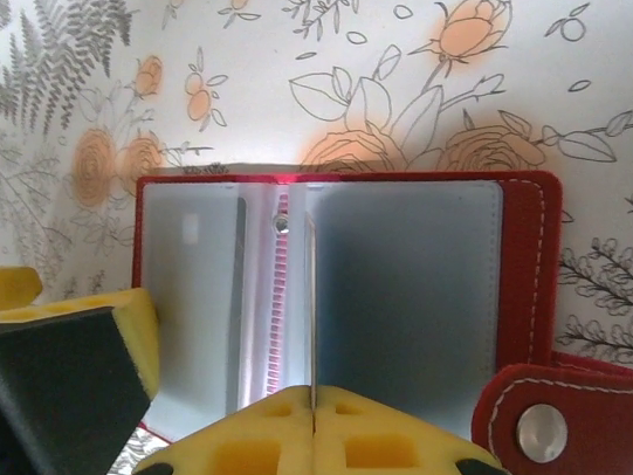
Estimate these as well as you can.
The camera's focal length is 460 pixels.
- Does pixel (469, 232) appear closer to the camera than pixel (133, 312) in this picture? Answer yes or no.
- Yes
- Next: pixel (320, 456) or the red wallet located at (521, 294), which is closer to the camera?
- Pixel (320, 456)
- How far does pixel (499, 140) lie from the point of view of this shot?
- 0.114 m
